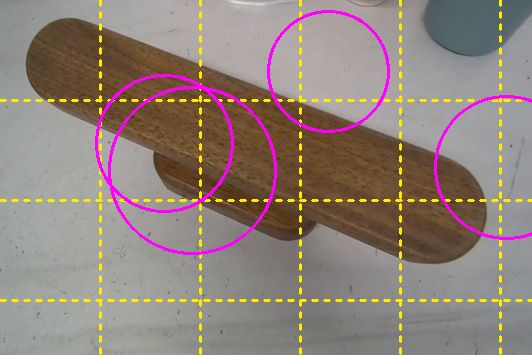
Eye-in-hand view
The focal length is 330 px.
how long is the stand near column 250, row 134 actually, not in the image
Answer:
The longest measurement of the stand near column 250, row 134 is around 25.3 cm.
